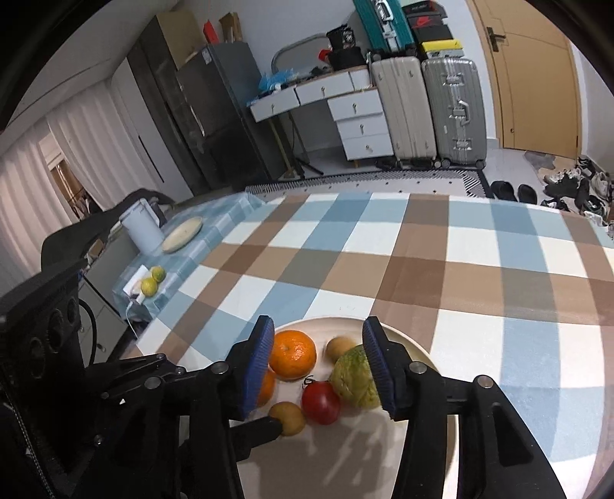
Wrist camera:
Camera distance of the surface at (x=335, y=150)?
6.7 ft.
Please tell me the depth of the surface at (x=374, y=253) as seen from the camera.
0.9 ft.
What's the distance to the surface at (x=308, y=162) from the camera position?
6.9 ft.
Now find how far the surface at (x=176, y=253) is from the surface at (x=292, y=189).
4.1 ft.
Is it more than 2 ft from the camera to the surface at (x=196, y=87)? (yes/no)
Yes.
What's the extra depth of the surface at (x=292, y=189) beyond the surface at (x=127, y=328)?
2.7 ft.
